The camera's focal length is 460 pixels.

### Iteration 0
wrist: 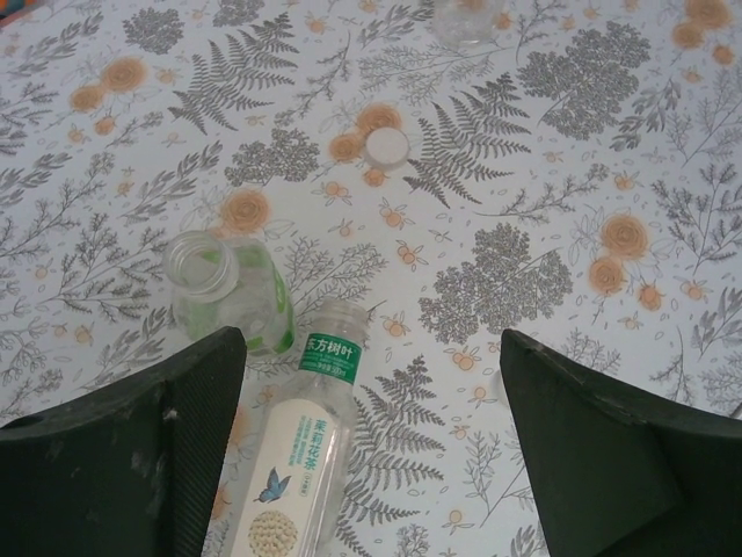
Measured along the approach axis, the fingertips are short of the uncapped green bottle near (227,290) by 59 mm.
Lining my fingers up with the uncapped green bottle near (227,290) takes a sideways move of 72 mm to the left.

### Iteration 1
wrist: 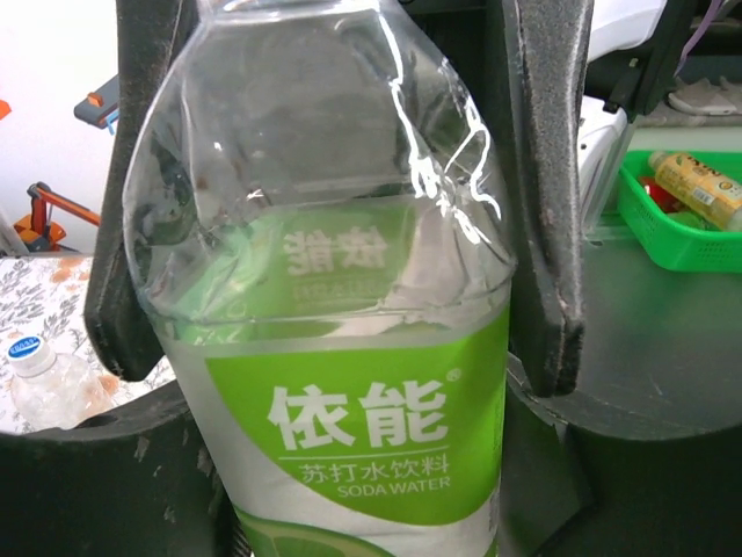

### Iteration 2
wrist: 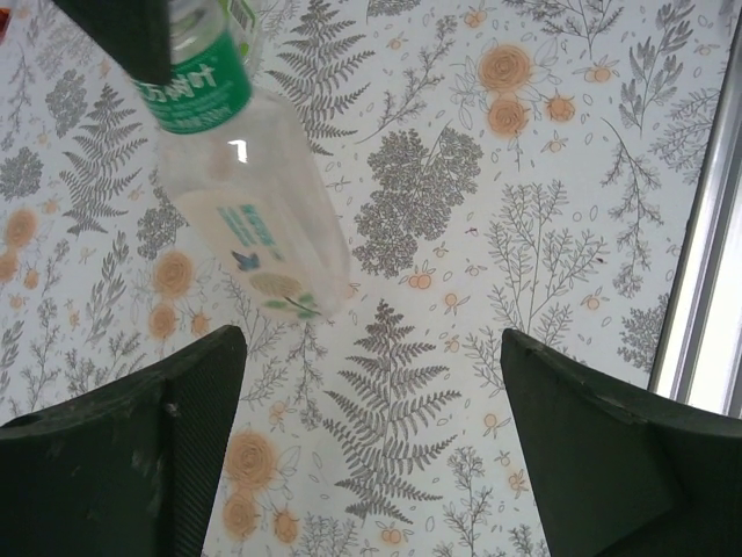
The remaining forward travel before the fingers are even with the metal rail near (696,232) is 140 mm.
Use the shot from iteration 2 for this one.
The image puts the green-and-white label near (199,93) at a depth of 158 mm.
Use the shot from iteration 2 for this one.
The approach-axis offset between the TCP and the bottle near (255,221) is 63 mm.
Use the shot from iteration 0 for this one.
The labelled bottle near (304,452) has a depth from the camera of 276 mm.
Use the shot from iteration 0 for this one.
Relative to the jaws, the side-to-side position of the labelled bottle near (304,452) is 39 mm to the left.
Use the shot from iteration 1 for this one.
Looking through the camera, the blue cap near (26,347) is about 390 mm away.
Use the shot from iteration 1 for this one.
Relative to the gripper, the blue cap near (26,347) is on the left.
